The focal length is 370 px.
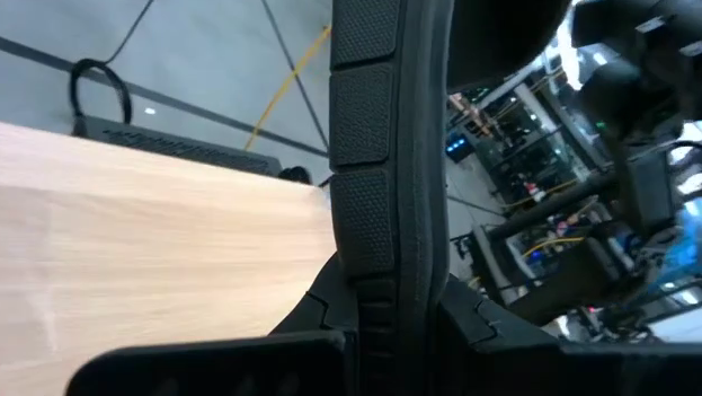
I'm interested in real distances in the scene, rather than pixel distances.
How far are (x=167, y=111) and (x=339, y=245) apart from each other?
2.058m

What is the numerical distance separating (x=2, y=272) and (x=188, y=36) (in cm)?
256.5

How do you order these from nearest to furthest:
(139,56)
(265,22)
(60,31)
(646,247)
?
(646,247), (60,31), (139,56), (265,22)

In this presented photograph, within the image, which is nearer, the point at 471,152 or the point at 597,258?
the point at 597,258

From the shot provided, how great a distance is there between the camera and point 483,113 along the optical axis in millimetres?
5045

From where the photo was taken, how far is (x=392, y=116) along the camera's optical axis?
0.077 m

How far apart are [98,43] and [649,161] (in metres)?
2.127

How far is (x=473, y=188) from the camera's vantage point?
191.43 inches

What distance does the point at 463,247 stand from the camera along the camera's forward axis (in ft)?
4.071

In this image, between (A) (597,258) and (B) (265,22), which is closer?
(A) (597,258)

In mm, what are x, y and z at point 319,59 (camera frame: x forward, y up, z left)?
(4105, 1558, 353)

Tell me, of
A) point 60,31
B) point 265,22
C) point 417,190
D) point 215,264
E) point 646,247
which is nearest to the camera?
point 417,190

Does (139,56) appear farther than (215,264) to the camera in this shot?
Yes

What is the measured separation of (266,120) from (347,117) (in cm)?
262.3

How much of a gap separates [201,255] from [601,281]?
1.521 feet

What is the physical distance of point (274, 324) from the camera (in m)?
0.307

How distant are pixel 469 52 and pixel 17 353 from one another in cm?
25.1

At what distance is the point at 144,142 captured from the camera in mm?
866

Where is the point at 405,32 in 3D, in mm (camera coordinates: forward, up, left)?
(77, 35, -11)

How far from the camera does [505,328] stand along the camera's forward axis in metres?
0.061

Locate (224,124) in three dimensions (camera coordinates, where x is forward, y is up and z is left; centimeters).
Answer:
(218.1, 43.7, 75.3)

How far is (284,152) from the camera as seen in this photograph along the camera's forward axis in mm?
2539

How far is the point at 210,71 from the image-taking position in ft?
7.631
